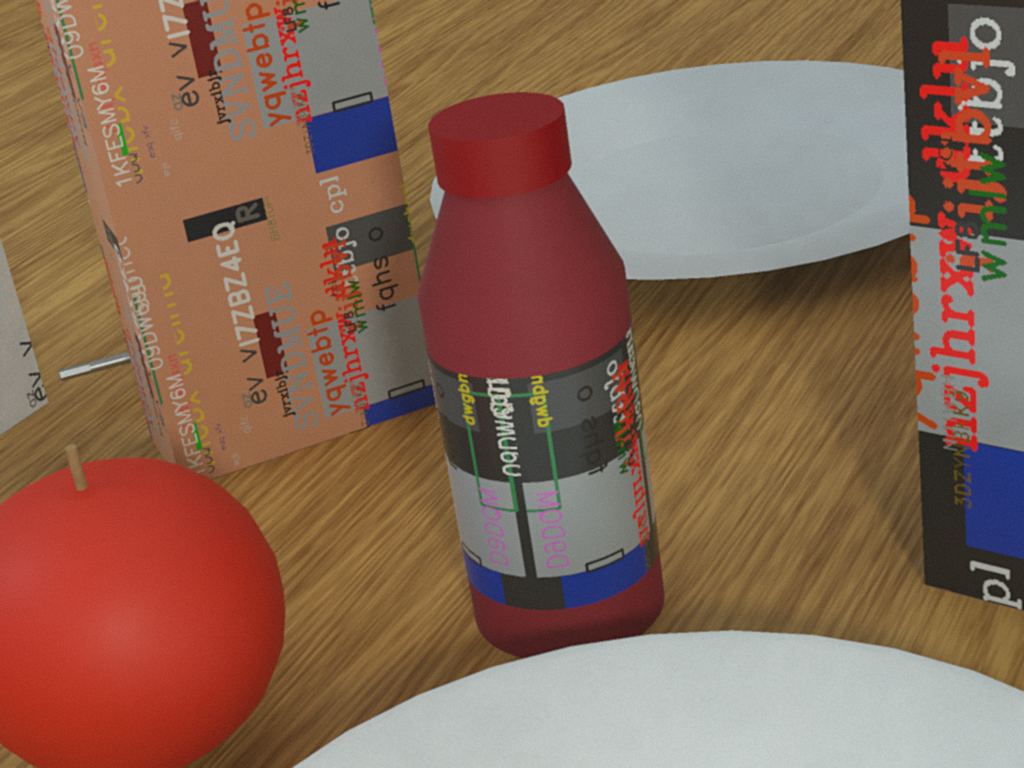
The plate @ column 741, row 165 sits sixty-nine centimetres from the camera.
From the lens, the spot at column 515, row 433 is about forty centimetres away.
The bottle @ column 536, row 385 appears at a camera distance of forty centimetres.
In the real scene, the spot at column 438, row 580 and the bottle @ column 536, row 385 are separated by nine centimetres, point to point.
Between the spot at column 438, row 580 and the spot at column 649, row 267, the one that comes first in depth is the spot at column 438, row 580.
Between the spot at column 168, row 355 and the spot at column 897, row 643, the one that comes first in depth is the spot at column 897, row 643.
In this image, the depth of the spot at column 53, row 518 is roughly thirty-nine centimetres.
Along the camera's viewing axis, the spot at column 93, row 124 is forty-eight centimetres out.
